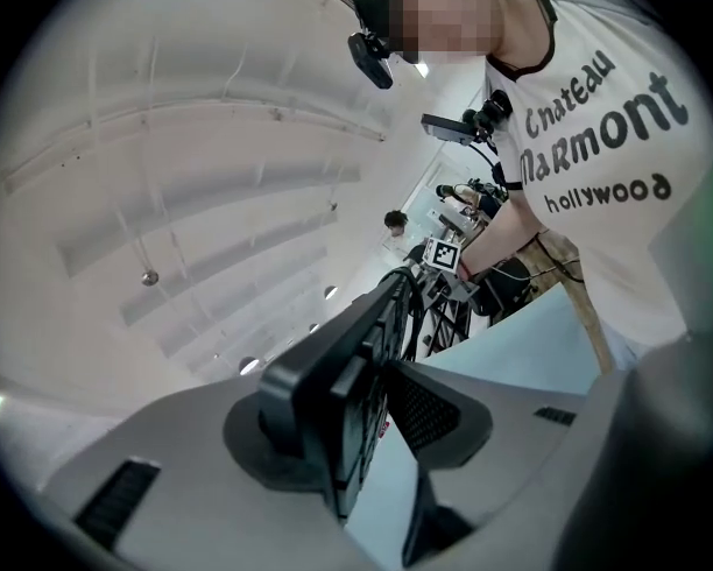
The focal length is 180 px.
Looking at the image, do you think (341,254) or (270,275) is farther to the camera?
(341,254)

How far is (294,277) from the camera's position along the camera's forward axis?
18.665ft

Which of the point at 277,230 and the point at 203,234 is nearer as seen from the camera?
the point at 203,234

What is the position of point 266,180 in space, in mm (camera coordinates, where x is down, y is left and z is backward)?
(-1791, 1545, -2538)

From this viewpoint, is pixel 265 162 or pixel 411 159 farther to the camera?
pixel 411 159

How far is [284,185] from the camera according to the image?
291.5 cm

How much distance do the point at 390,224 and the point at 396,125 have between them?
3878mm

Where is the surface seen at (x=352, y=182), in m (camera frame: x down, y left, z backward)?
(-2.936, 0.120, -4.566)

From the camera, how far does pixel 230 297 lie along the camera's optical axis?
3.843 meters

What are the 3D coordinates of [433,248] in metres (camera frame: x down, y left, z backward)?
(-0.086, -0.182, -0.390)

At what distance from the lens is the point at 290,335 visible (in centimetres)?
735.7

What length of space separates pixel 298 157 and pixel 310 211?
1606 mm

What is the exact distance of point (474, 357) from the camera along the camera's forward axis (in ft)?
2.111

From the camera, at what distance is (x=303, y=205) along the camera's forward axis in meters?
3.845

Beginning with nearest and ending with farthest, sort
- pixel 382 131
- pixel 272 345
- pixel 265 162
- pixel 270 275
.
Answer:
pixel 265 162 < pixel 382 131 < pixel 270 275 < pixel 272 345

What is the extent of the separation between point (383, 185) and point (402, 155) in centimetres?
100.6

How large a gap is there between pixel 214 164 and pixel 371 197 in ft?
13.918

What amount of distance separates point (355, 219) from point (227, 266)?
4.062 m

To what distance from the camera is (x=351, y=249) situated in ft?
21.116

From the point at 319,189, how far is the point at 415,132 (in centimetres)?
293.2

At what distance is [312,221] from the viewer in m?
4.639

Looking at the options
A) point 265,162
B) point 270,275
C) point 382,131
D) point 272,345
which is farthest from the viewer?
point 272,345

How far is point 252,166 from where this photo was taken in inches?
84.29
